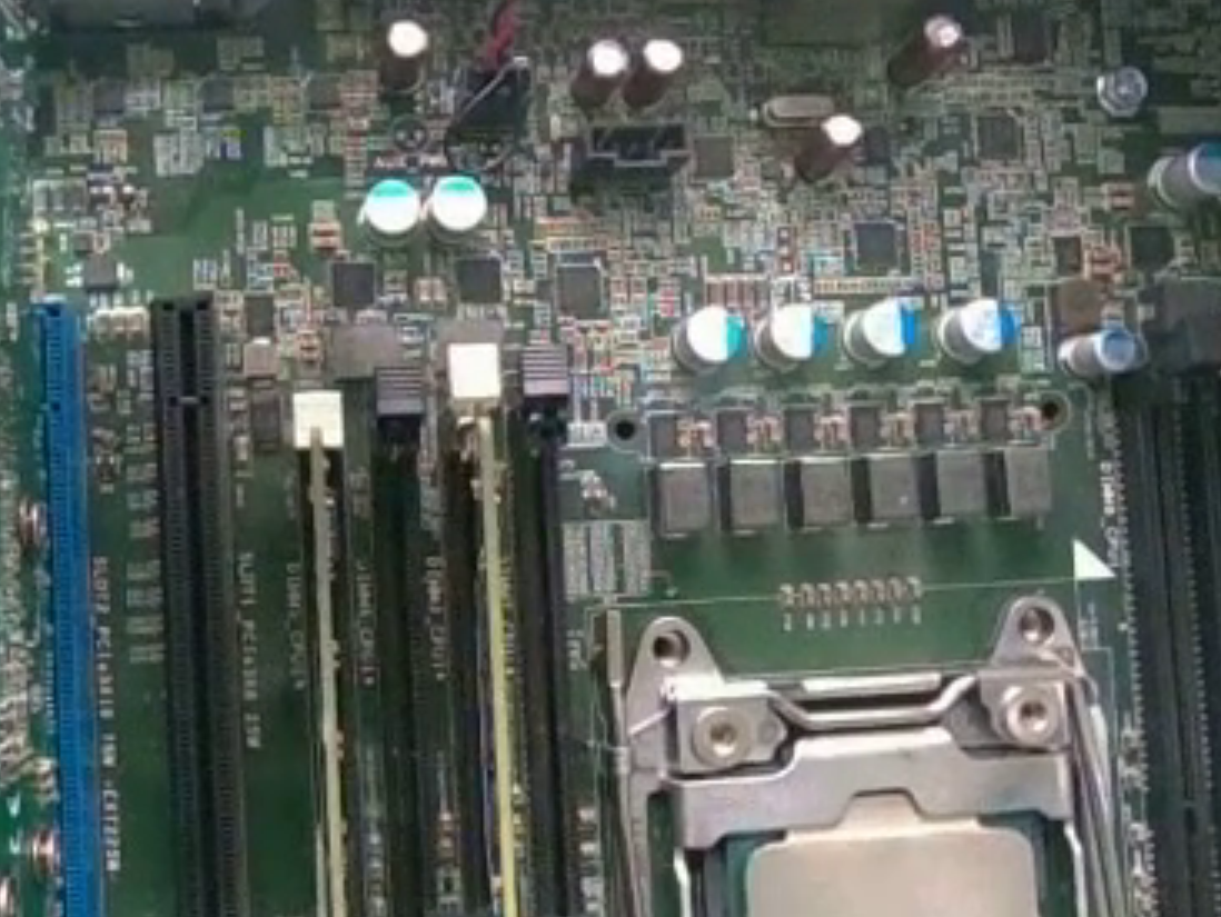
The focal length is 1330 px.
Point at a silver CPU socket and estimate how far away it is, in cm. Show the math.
Location: (909, 905)
Endpoints: (636, 902), (1122, 875)
Size in the image = sqrt((1122 - 636)^2 + (902 - 875)^2) = 487 px
Actual size: about 7.3 cm
Depth = focal length * actual size / size in the image = 1330 * 7.3 / 487 = 19.9 cm
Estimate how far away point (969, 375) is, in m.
0.200
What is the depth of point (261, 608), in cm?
19.0
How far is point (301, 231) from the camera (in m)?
0.195
